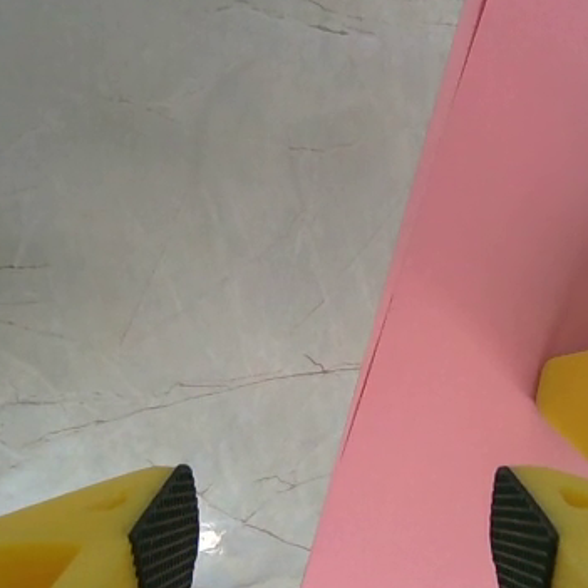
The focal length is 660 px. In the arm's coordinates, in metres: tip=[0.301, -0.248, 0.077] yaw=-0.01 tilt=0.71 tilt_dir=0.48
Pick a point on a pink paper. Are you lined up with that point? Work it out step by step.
Pink paper: at (553, 198)
Going straight down, the gripper lands at: (173, 387)
Error right in the picture ≈ 0.122 m
Error up in the picture ≈ 0.035 m
Picture right, in the arm's axes = (cos(yaw), sin(yaw)) = (cos(-0.01), sin(-0.01)) = (1.000, -0.010)
Picture up, in the arm's axes = (-sin(yaw), cos(yaw)) = (0.010, 1.000)
Move = error right * picture right + error up * picture up = 0.122 * (1.000, -0.010) + 0.035 * (0.010, 1.000) = (0.122, 0.034) m
Goal = tip + move = (0.301, -0.248) + (0.122, 0.034) = (0.423, -0.214) m
Distance to move = sqrt(0.122^2 + 0.034^2) = 0.127 m
Lined up (within 0.02 m)? 0.127 >= 0.02, so no
